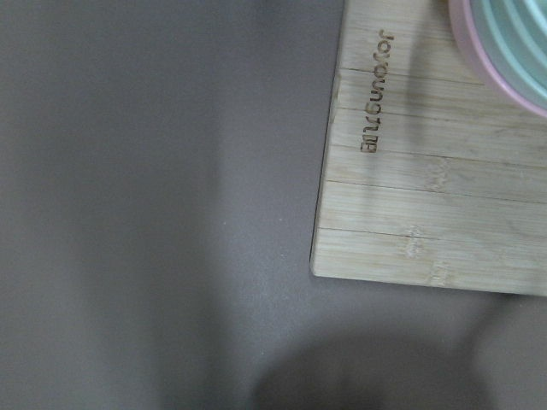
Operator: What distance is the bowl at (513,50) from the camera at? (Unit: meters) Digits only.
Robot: 0.160
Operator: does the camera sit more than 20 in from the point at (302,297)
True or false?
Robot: False
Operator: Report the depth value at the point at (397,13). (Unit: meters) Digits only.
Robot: 0.230
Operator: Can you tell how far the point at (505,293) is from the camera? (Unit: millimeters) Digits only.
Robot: 287
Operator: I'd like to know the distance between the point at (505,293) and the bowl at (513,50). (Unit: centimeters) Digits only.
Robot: 19.3
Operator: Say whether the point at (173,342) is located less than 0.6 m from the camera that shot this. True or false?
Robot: True
